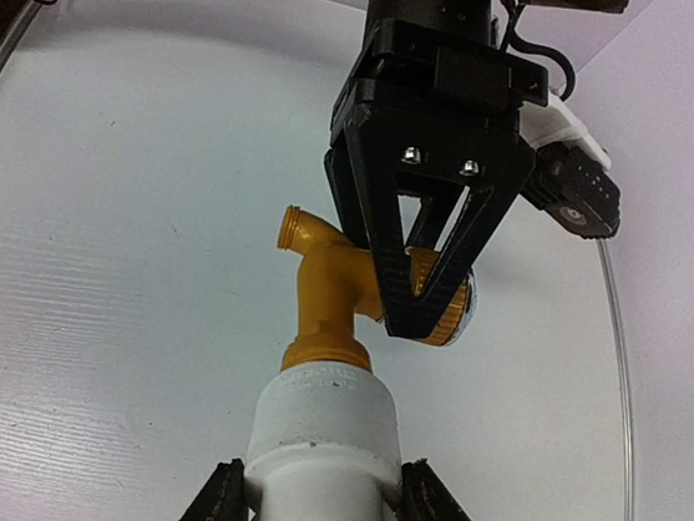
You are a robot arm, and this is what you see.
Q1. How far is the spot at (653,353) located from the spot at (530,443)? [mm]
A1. about 232 mm

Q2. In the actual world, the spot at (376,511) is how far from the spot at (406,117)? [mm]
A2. about 112 mm

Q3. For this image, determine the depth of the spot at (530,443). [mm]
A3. about 355 mm

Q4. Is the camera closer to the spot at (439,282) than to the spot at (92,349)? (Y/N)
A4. Y

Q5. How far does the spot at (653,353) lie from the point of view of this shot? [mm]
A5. about 435 mm

